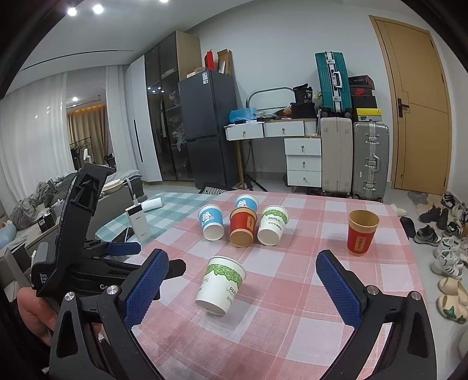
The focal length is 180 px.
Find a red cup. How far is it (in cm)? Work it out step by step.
Position in the image: (242, 218)
Edge pixels: (243, 207), (243, 247)
Apparent span = 247 - 207 = 40 px
True span ≈ 10.3 cm
Distance from the camera = focal length × true span / apparent span = 180 × 10.3 / 40 = 46.4 cm
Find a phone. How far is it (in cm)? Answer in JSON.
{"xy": [120, 236], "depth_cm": 69.8}
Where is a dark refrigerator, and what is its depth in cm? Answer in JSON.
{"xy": [207, 94], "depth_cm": 173.0}
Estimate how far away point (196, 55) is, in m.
1.89
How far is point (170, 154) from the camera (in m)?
2.51
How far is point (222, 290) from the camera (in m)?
0.25
